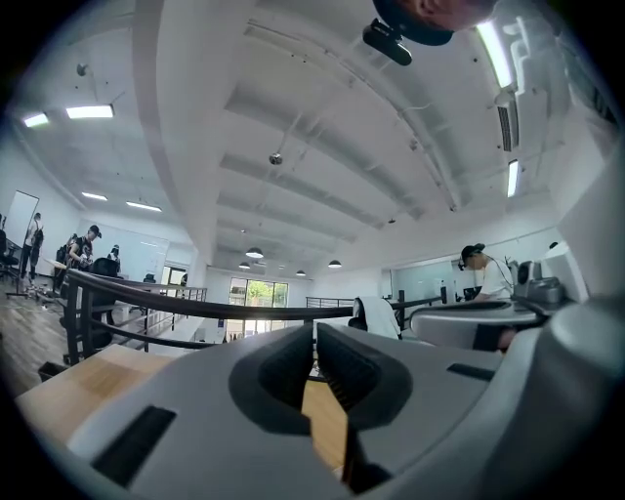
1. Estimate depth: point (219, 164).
I'd estimate 263.4 cm.
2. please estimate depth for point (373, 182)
Close to 294.2 cm.
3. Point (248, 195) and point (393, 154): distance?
That's roughly 370.7 cm.
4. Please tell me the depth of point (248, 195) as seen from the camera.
It's about 387.3 cm away.
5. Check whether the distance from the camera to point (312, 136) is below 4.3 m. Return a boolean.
true
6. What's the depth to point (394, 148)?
Close to 216.9 cm.
